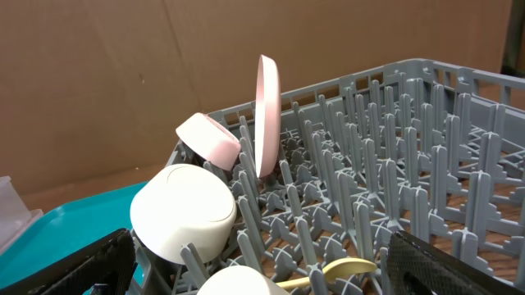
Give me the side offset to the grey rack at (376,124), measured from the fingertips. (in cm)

Right 19.5 cm

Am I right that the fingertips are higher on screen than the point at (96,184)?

No

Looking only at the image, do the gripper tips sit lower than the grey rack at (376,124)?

Yes

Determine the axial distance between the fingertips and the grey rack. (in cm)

35.7 cm

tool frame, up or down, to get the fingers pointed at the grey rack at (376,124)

Down

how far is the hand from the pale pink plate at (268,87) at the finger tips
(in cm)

26.4 cm

